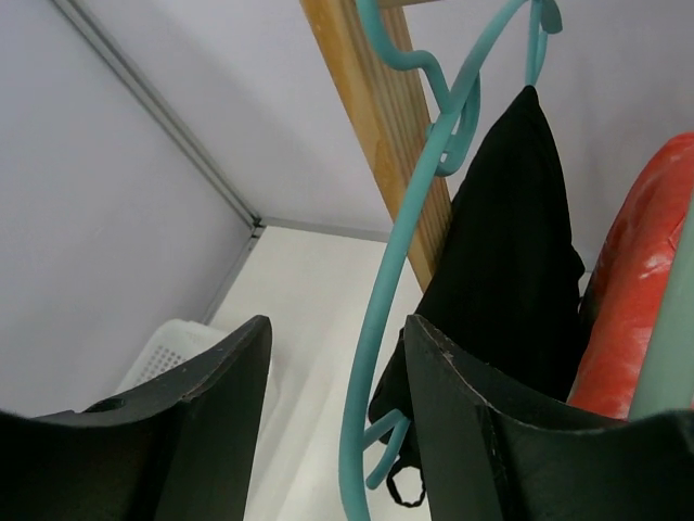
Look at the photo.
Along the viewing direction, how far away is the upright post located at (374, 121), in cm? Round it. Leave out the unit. 19
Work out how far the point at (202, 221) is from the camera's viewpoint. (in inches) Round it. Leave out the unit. 35
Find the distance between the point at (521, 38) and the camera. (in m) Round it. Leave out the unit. 0.41
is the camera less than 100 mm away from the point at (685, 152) no
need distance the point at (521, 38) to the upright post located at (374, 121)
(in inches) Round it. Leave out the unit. 12
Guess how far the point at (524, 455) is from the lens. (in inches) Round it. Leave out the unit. 2
